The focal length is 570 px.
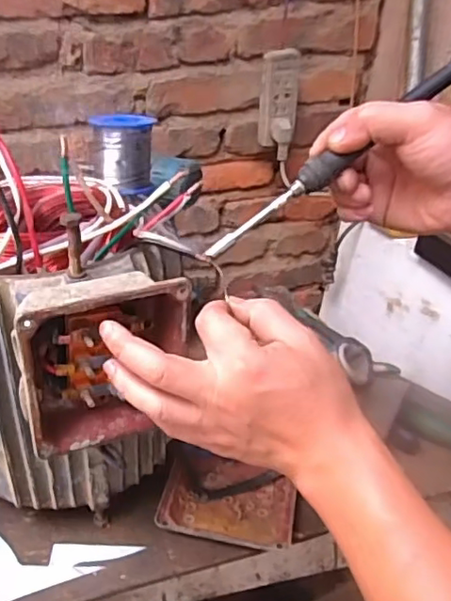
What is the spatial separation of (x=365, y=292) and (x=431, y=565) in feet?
2.091

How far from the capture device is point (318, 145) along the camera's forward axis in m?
0.450

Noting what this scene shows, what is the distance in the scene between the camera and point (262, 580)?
59.4 centimetres

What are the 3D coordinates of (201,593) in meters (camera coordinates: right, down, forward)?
(-0.025, 0.317, 0.570)

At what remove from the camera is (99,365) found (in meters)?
0.395

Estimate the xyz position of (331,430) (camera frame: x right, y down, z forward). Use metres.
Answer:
(0.058, 0.079, 0.341)

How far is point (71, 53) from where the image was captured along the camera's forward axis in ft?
2.892

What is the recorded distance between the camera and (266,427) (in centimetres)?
34.6

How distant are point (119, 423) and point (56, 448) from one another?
0.173ft

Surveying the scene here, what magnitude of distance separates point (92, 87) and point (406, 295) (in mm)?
549

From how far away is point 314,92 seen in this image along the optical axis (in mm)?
1070

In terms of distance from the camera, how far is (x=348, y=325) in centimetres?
97.7

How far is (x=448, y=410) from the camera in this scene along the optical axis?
2.129 feet

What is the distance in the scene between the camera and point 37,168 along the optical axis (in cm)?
92.5

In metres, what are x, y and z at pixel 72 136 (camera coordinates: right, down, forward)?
(-0.250, -0.246, 0.924)
